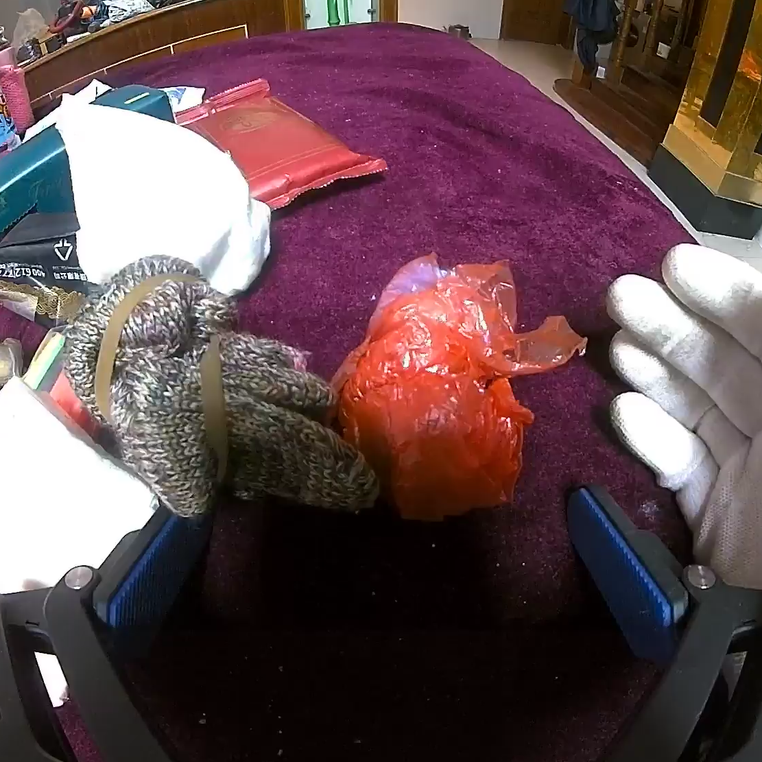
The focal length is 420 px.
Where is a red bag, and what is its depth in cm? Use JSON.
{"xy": [428, 407], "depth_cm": 9.1}
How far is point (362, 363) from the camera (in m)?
0.101
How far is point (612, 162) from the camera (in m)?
0.229
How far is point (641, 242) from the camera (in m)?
0.179
